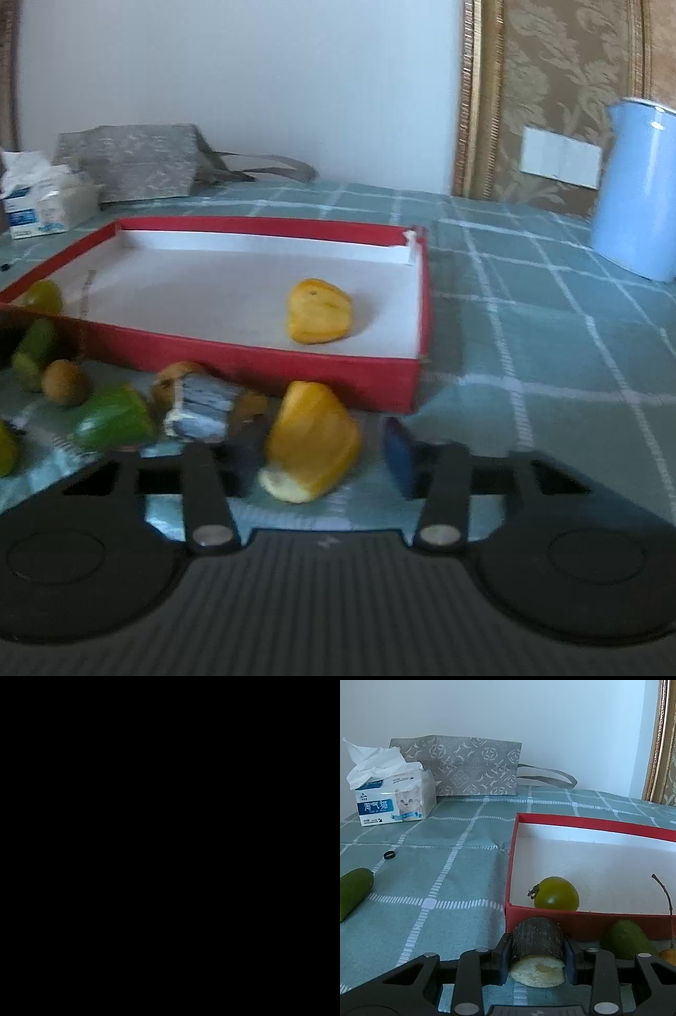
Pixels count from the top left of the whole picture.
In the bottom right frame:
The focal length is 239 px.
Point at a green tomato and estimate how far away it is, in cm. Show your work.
Location: (557, 893)
Edge pixels: (528, 890), (578, 895)
Span in the image = √((578 - 528)² + (895 - 890)²) = 50 px
Real span ≈ 3.9 cm
Distance from the camera = focal length × real span / span in the image = 239 × 3.9 / 50 = 18.6 cm
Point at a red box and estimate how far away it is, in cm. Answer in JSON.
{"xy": [656, 926], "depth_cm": 17.1}
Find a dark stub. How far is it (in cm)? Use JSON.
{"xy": [538, 947], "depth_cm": 12.3}
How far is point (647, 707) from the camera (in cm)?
56.3
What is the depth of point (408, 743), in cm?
37.9
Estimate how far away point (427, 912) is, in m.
0.191
